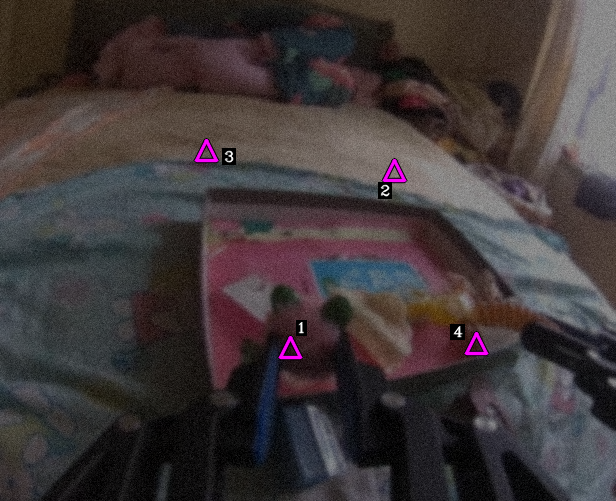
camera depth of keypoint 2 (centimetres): 64
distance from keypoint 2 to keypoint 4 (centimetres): 49
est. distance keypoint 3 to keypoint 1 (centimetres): 44
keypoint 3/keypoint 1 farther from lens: keypoint 3
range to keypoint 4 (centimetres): 22
